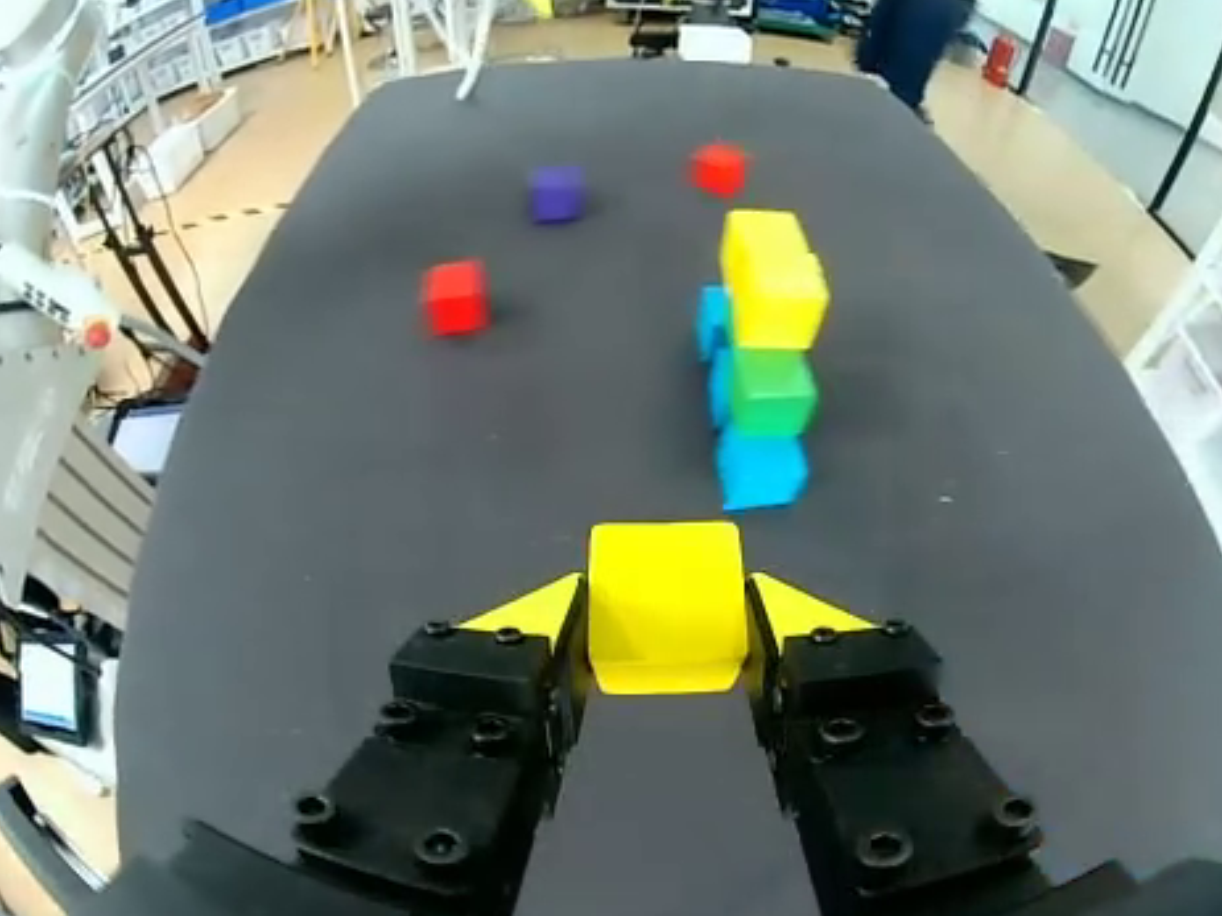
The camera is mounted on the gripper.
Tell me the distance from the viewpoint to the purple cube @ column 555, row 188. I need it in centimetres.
36.2 centimetres.
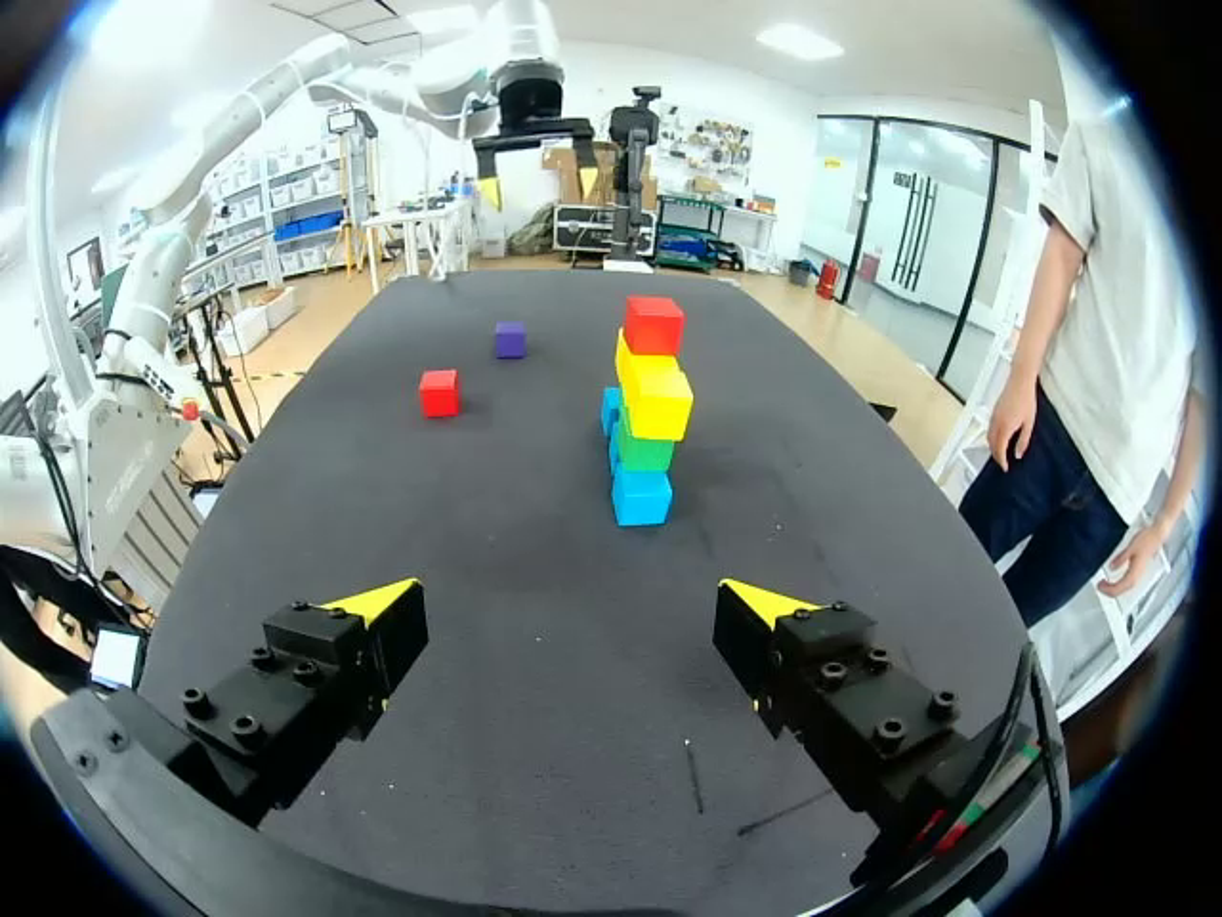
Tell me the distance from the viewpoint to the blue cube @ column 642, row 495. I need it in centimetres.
24.1 centimetres.
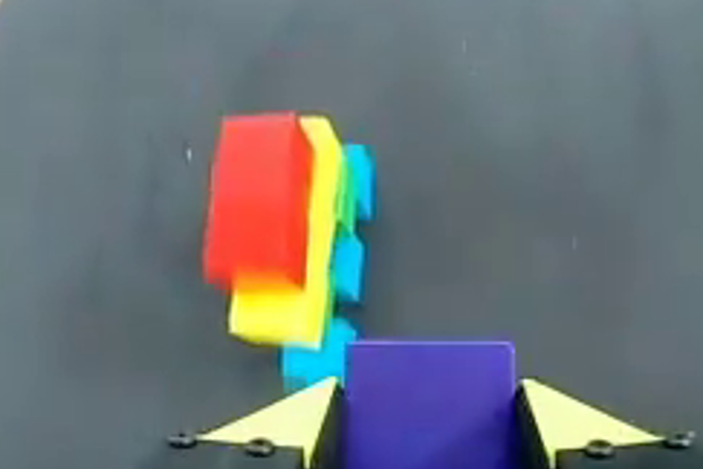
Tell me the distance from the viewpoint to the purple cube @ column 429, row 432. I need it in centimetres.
10.0 centimetres.
